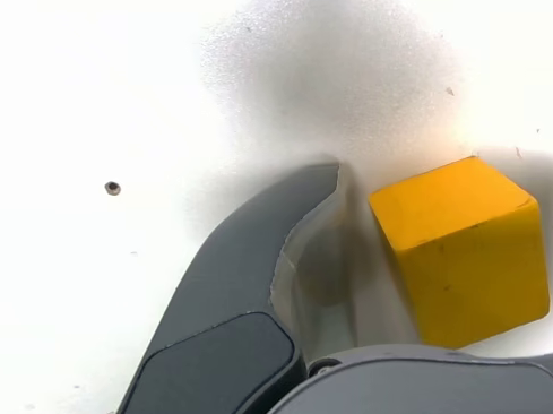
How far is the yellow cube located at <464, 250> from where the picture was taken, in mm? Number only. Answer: 119
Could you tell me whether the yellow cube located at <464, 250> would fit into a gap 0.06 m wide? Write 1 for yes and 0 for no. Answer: 1
